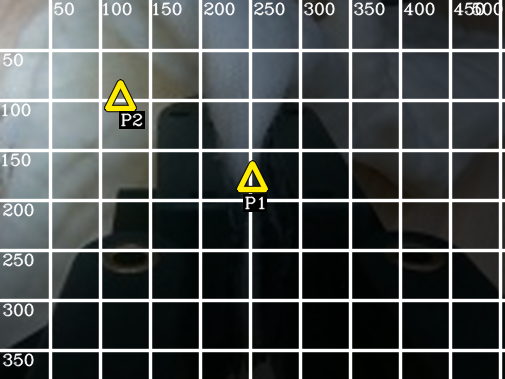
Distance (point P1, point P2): 41 millimeters
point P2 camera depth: 125 millimeters
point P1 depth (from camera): 96 millimeters
